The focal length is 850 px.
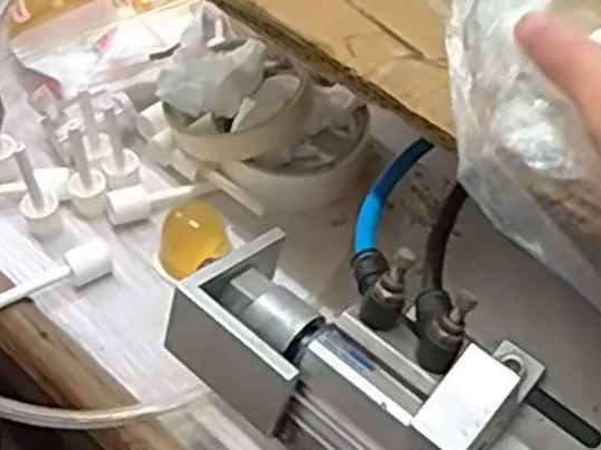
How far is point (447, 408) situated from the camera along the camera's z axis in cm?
28.8

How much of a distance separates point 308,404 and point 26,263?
0.689ft

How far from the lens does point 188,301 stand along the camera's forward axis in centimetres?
33.2

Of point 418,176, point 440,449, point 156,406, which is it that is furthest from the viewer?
point 418,176

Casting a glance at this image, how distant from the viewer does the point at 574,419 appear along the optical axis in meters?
0.344

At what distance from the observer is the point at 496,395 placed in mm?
286

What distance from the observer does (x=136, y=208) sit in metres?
0.456

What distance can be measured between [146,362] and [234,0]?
0.179m

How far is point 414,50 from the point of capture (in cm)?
33.4

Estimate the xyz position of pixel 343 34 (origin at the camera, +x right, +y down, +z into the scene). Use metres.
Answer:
(0.017, -0.077, 0.341)

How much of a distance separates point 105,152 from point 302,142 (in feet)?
0.369

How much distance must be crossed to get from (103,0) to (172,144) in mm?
111

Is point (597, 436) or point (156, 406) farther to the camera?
point (156, 406)

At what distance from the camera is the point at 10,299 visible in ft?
1.385

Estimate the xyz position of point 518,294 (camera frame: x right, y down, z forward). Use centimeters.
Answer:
(9.7, 3.1, 37.6)

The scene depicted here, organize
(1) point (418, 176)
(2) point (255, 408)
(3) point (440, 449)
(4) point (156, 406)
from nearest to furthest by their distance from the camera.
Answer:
(3) point (440, 449) → (2) point (255, 408) → (4) point (156, 406) → (1) point (418, 176)

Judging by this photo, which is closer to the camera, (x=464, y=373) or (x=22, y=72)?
(x=464, y=373)

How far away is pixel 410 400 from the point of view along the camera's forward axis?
29.8 centimetres

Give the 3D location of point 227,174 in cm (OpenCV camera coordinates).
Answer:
(-4.0, -2.8, 46.5)

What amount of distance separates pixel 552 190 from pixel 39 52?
35.1 centimetres

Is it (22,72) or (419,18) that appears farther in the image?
(22,72)

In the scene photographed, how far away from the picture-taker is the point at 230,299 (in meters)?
0.350

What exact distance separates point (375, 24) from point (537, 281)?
0.435 ft
